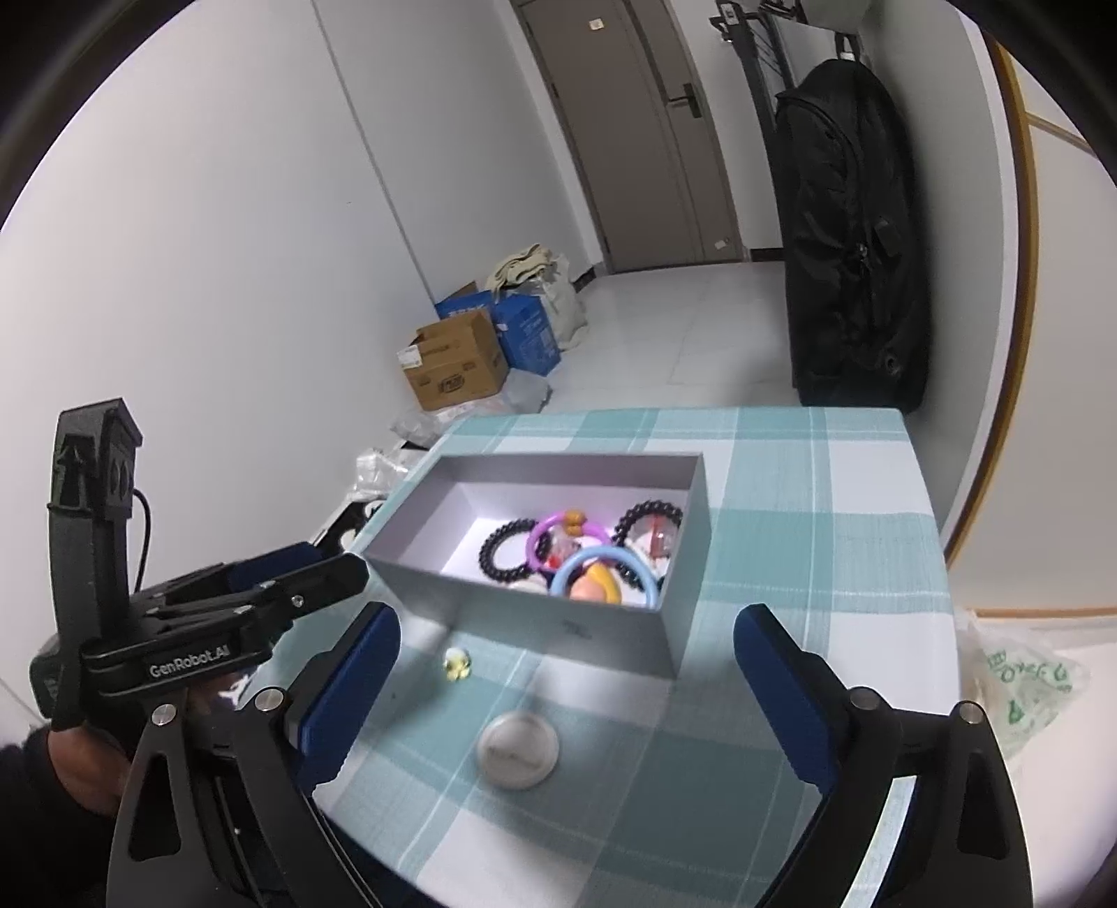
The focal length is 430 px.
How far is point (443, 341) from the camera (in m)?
1.125
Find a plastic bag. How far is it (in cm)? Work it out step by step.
Pixel: (525, 392)
Endpoints: (395, 433), (548, 382)
Size in pixels = √((548 − 395)² + (433 − 382)²) = 161 px
Real size ≈ 50.0 cm
Distance = focal length × real size ÷ size in pixels = 430 × 50.0 ÷ 161 = 133.5 cm
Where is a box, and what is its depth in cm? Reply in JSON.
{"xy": [424, 550], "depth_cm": 28.2}
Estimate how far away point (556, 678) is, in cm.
20.8
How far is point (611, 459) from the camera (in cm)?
24.0
